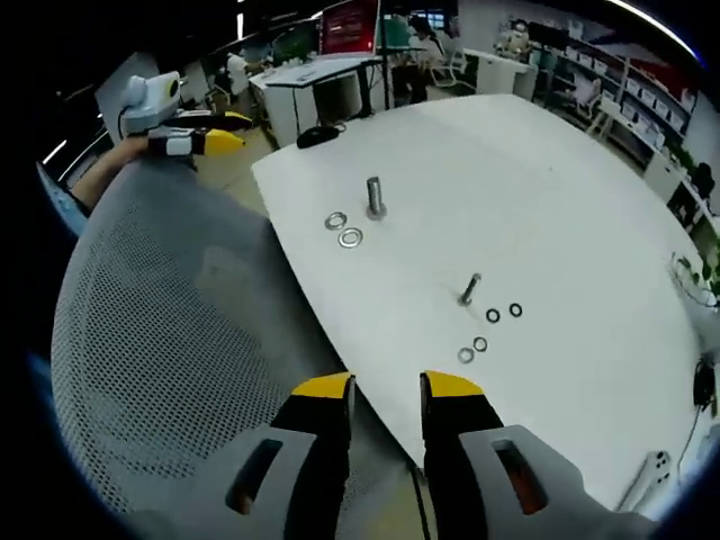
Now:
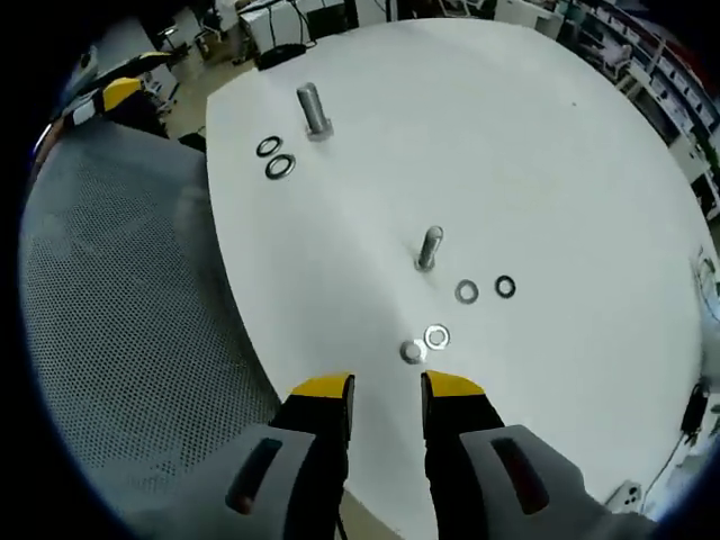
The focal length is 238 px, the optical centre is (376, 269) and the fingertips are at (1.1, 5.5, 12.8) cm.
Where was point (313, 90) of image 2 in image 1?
[377, 183]
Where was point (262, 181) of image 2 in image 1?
[337, 248]
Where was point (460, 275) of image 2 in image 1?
[488, 305]
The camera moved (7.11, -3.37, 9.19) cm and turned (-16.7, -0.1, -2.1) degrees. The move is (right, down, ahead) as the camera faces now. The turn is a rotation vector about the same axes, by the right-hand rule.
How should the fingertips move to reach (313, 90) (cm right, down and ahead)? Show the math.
Same point in image 1: (377, 183)
Lens distortion: too large to triangulate
Estimated depth ≈ 17.6 cm
Right of the camera ≈ -6.2 cm
Down from the camera ≈ -17.3 cm
From the fingertips = (right, down, depth) - fingertips = (-6.2, -17.3, 17.6) - (1.1, 5.5, 12.8) = (-7.3, -22.8, 4.8) cm
Between the fingers? no
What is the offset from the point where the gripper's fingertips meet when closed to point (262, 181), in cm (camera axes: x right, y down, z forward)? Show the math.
Same point in image 1: (337, 248)
Lens distortion: too large to triangulate
Estimated depth ≈ 22.7 cm
Right of the camera ≈ -12.5 cm
Down from the camera ≈ -9.7 cm
From the fingertips = (right, down, depth) - fingertips = (-12.5, -9.7, 22.7) - (1.1, 5.5, 12.8) = (-13.6, -15.2, 9.9) cm
Between the fingers? no
